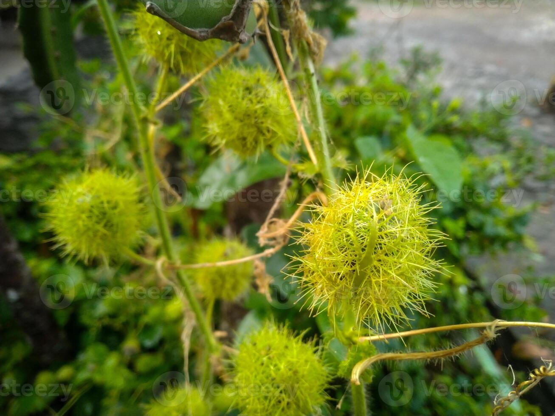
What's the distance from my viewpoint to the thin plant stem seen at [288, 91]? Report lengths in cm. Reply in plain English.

From where the picture was taken, the thin plant stem seen at [288, 91] is about 12.5 cm away.

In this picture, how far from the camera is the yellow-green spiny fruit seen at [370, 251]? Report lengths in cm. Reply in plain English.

From where the picture was taken, the yellow-green spiny fruit seen at [370, 251] is about 8.9 cm away.

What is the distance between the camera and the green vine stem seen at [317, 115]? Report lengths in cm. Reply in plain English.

The estimated depth of the green vine stem seen at [317, 115] from the camera is 11.8 cm.

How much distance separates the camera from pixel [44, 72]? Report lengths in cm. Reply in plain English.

Pixel [44, 72] has a depth from the camera of 17.2 cm.

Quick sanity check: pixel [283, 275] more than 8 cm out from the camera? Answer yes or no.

yes

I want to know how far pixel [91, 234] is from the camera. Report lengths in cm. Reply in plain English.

Pixel [91, 234] is at a depth of 14.3 cm.

